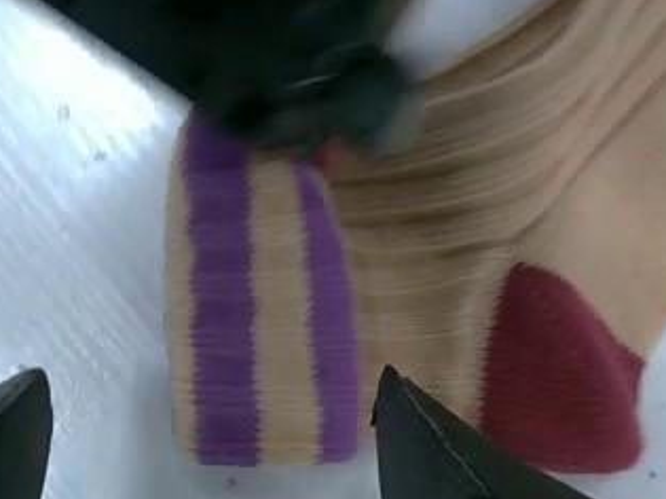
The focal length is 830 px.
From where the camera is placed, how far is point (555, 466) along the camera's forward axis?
0.182 metres

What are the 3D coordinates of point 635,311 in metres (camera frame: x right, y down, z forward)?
(0.070, 0.015, 0.202)

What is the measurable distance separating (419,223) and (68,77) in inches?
3.68

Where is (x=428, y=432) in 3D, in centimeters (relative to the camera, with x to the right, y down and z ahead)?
(1.3, 2.5, 11.3)

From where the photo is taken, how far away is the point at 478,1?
0.723 feet

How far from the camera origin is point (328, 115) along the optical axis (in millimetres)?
90

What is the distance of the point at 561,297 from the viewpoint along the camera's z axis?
190 millimetres

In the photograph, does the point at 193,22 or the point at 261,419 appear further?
the point at 261,419

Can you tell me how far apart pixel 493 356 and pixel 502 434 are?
0.67 inches

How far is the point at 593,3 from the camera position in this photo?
20.0cm

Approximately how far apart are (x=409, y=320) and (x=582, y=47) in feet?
0.243

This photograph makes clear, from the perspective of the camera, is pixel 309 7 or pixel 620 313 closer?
pixel 309 7

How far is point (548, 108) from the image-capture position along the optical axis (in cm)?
19.8

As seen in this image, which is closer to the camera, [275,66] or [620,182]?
[275,66]

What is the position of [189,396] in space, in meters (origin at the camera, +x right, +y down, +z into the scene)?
(-0.028, 0.028, 0.157)

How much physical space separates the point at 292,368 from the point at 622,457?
75 millimetres

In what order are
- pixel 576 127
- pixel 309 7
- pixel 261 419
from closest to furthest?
pixel 309 7
pixel 261 419
pixel 576 127

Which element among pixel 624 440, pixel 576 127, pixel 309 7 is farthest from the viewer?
pixel 576 127

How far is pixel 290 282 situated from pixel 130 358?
5.5cm

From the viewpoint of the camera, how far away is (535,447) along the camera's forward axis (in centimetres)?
18.3

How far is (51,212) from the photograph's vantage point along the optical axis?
19.7 cm

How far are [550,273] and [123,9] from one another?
0.126 meters

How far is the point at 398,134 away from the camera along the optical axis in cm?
9.4
